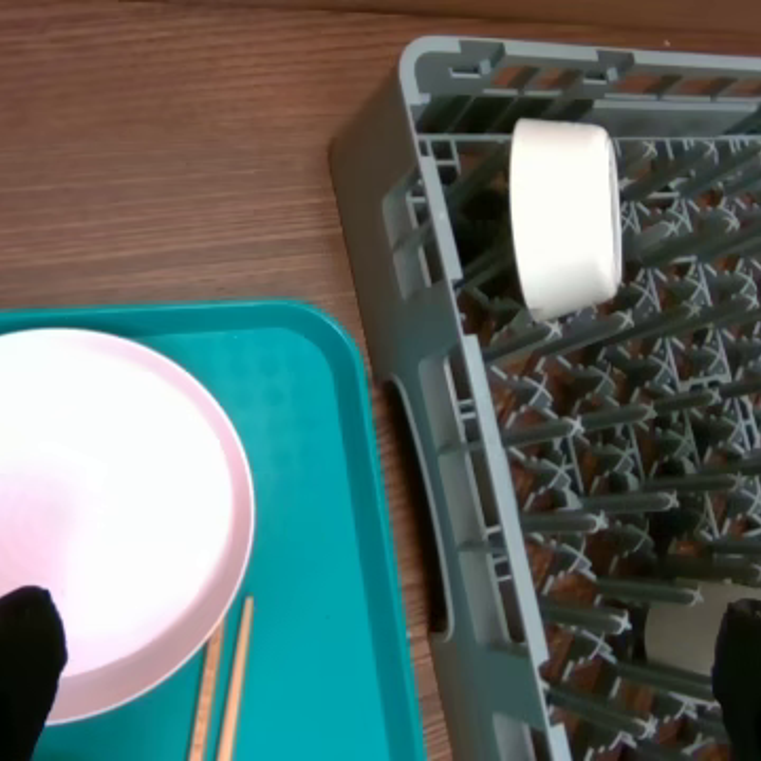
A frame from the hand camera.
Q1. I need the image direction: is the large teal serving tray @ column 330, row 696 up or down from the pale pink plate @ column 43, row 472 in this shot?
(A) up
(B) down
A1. (B) down

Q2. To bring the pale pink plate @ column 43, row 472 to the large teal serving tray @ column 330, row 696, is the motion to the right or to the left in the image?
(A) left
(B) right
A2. (B) right

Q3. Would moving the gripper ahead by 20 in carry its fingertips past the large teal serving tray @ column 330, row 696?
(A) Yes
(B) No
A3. (A) Yes

